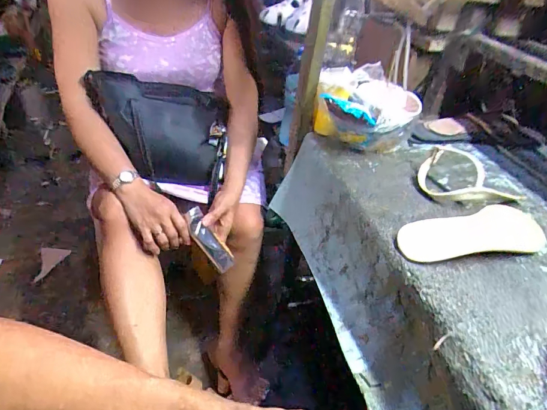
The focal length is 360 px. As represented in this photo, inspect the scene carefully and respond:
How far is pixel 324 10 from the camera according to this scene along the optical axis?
1.813 ft

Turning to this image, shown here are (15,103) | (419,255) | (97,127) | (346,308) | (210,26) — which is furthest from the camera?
(15,103)

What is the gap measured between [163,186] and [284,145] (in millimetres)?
353

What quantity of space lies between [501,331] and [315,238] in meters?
0.308

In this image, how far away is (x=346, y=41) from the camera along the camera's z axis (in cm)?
95.1

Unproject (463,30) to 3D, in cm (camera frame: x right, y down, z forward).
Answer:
(34.6, -31.6, 64.6)

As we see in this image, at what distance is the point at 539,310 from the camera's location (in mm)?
391

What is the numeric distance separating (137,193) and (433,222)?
19.25 inches

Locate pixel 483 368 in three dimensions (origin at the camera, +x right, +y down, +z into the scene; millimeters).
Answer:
(196, 153, 332)

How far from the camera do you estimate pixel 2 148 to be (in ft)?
3.861

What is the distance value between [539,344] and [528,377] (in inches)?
1.88

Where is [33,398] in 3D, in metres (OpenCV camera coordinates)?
(-0.195, 0.157, 0.288)

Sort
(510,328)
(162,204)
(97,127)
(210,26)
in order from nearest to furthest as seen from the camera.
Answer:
(510,328) < (162,204) < (210,26) < (97,127)

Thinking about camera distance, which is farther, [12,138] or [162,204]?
[12,138]

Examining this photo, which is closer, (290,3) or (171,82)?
(171,82)

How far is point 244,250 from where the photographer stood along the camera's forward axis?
74.1 cm

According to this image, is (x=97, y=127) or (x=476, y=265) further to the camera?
(x=97, y=127)

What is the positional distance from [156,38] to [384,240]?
2.008ft

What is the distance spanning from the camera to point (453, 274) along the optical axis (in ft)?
1.373

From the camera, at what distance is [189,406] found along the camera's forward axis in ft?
1.056

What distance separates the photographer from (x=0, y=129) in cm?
114.4

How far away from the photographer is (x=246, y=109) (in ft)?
2.897

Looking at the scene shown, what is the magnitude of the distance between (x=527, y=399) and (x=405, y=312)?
13.4 cm
